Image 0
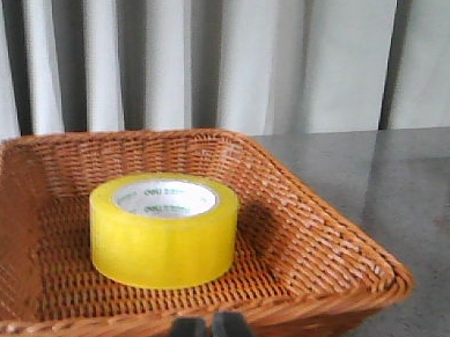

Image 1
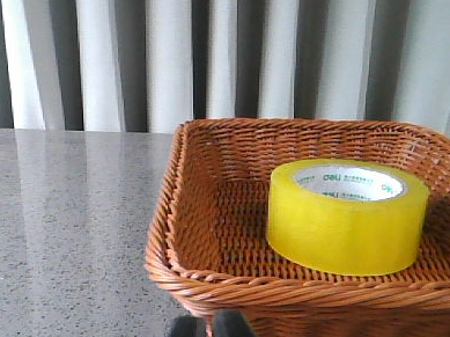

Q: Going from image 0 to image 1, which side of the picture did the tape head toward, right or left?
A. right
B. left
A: A.
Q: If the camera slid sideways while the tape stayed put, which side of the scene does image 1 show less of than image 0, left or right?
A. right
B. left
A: A.
